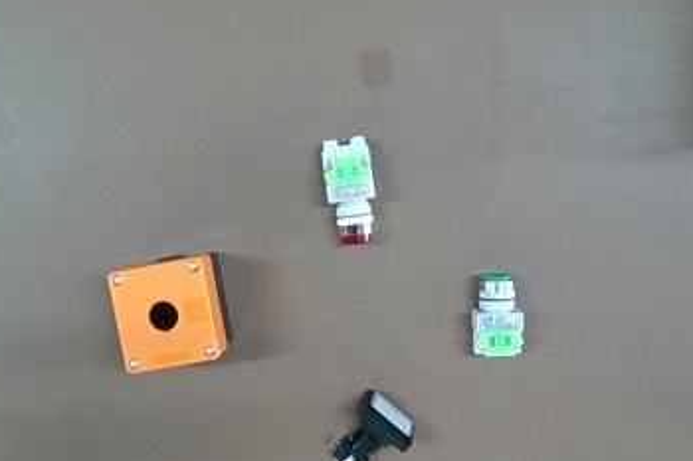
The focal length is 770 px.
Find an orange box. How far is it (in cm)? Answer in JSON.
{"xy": [169, 301], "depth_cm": 56.1}
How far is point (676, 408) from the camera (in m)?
0.631
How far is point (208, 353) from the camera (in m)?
0.564
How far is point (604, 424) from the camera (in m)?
0.632
